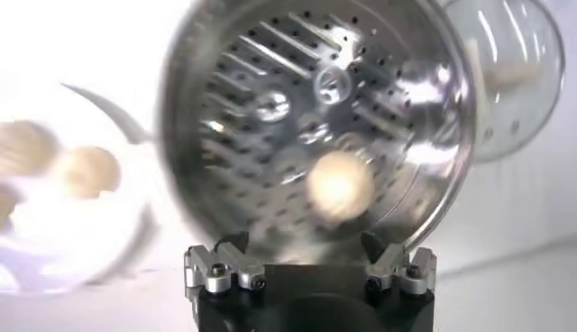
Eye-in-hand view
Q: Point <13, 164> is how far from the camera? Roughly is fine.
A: About 0.45 m
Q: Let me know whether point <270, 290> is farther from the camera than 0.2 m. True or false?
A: False
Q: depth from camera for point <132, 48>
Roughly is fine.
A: About 0.45 m
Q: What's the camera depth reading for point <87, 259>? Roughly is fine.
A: About 0.48 m
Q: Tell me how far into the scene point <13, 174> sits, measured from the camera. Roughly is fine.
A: About 0.45 m
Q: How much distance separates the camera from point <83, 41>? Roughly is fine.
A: About 0.44 m
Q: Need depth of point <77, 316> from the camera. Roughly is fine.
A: About 0.50 m
